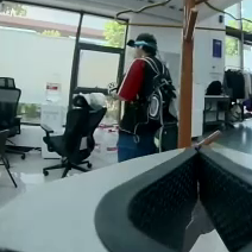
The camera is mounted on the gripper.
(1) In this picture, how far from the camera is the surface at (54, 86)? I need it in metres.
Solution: Around 2.90 metres.
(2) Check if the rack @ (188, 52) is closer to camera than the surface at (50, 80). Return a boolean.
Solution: true
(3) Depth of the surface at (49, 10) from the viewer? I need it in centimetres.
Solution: Roughly 308 centimetres from the viewpoint.
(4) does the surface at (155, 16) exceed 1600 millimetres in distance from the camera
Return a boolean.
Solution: true
